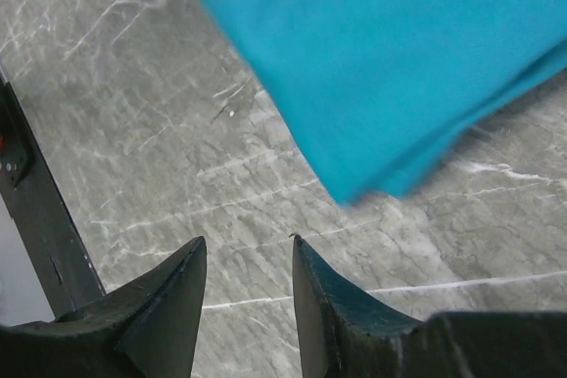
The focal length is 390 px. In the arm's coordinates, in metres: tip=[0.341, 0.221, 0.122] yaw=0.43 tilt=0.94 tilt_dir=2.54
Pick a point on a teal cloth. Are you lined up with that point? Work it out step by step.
Teal cloth: pixel (378, 62)
Spot straight below the gripper: (357, 214)
Offset right in the image ≈ 0.017 m
Offset up in the image ≈ 0.085 m
Image right, in the arm's axes = (cos(yaw), sin(yaw)) = (cos(0.43), sin(0.43)) = (0.909, 0.417)
Image up, in the arm's axes = (-sin(yaw), cos(yaw)) = (-0.417, 0.909)
Move = offset right * image right + offset up * image up = 0.017 * (0.909, 0.417) + 0.085 * (-0.417, 0.909) = (-0.020, 0.084) m
Target = tip + move = (0.341, 0.221) + (-0.020, 0.084) = (0.321, 0.305) m
Length of the move = sqrt((-0.020)^2 + 0.084^2) = 0.086 m
Lined up (within 0.02 m)? 0.086 >= 0.02, so no
